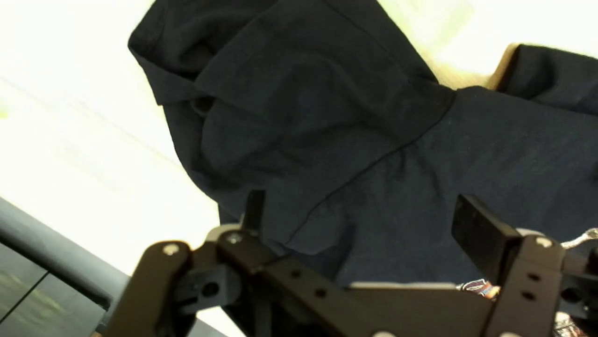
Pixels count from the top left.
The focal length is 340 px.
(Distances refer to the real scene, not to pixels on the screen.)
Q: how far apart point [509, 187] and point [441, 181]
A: 47mm
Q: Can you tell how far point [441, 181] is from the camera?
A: 241mm
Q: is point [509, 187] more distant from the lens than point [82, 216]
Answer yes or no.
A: No
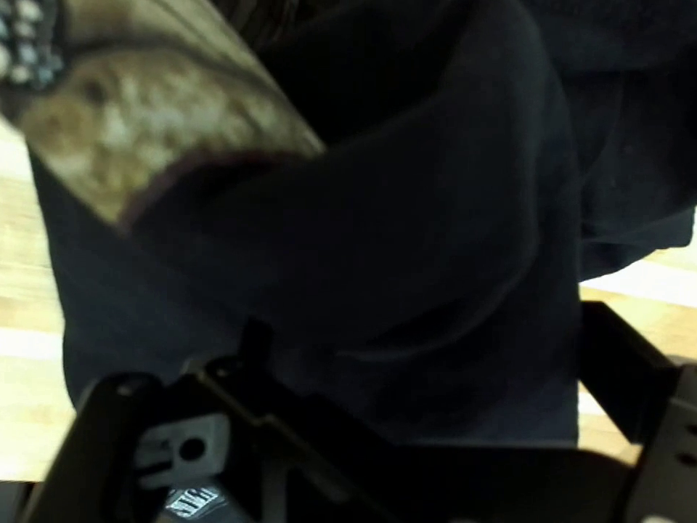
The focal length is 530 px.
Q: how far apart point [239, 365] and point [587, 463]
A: 68mm
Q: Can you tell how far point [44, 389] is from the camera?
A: 318mm
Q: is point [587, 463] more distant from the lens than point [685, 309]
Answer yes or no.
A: No
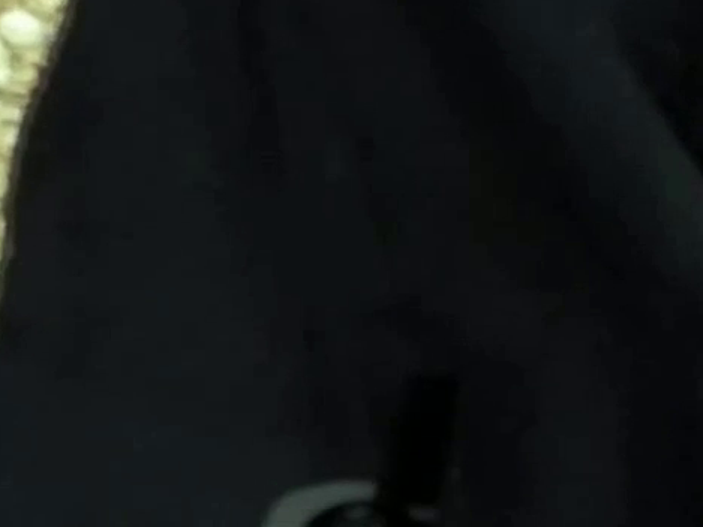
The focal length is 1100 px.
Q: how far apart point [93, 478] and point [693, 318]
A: 104mm
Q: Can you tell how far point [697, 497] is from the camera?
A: 150mm
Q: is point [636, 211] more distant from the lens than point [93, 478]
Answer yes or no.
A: No
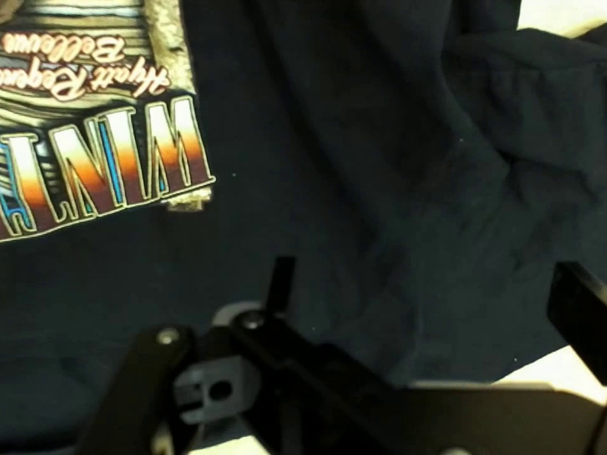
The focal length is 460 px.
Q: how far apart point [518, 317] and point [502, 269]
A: 48mm
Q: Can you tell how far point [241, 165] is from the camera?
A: 230mm
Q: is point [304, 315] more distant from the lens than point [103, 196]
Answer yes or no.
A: Yes
